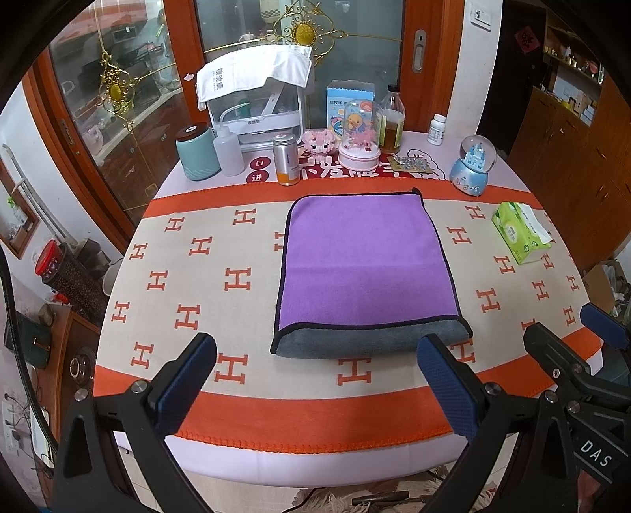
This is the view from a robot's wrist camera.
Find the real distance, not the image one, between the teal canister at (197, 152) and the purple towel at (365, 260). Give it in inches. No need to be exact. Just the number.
19
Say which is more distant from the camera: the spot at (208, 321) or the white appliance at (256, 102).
white appliance at (256, 102)
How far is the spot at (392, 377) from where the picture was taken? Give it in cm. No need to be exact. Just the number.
30
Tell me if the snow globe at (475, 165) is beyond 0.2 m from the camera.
Yes.
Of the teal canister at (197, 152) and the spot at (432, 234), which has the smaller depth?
spot at (432, 234)
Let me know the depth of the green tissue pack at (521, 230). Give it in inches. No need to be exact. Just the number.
14
